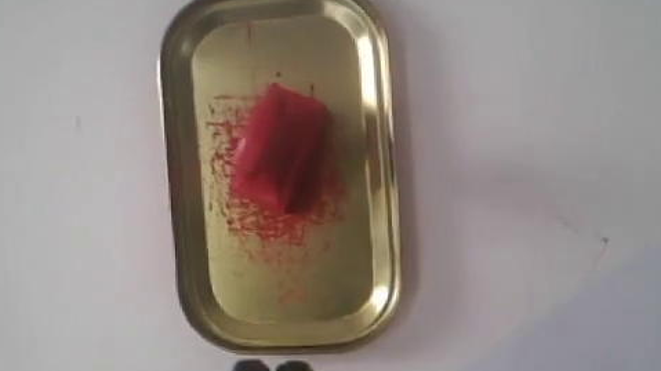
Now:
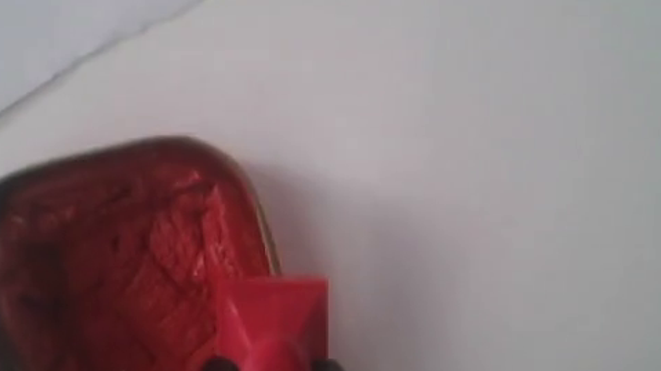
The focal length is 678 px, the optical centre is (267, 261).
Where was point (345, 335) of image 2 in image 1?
out of view
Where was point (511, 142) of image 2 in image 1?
out of view
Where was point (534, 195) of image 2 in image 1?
out of view
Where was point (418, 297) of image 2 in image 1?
out of view
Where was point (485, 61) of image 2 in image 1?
out of view
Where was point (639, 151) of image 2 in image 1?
out of view
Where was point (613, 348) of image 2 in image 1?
out of view
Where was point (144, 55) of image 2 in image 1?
out of view
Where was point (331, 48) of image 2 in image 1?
out of view
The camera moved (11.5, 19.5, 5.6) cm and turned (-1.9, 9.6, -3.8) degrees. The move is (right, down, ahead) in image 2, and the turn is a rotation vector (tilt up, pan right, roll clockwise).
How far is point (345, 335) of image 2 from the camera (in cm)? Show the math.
Match in image 1: out of view, so can't triangulate
Estimated depth ≈ 20.8 cm
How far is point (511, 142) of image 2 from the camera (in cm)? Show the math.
Match in image 1: out of view, so can't triangulate
Estimated depth ≈ 20.7 cm
